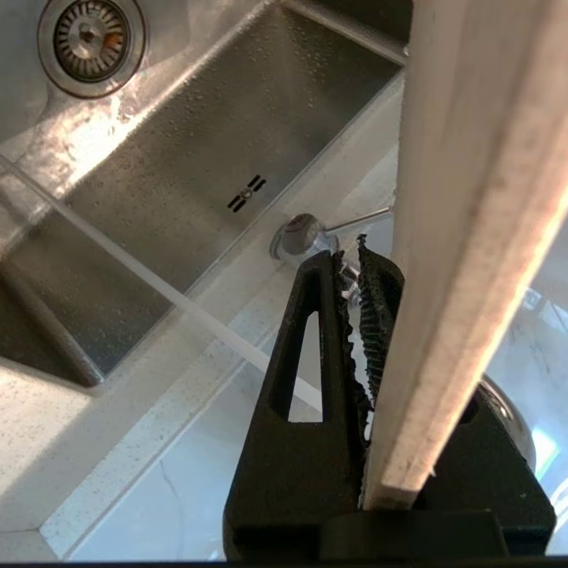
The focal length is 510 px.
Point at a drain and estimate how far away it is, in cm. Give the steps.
Position in the image: (91, 36)
Endpoints: (39, 48), (143, 48)
Size in the image = 143 - 39 = 104 px
Actual size ≈ 10.9 cm
Depth = focal length * actual size / size in the image = 510 * 10.9 / 104 = 53.5 cm
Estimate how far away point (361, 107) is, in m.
0.571
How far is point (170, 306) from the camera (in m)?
0.521
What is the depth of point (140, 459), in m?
0.559
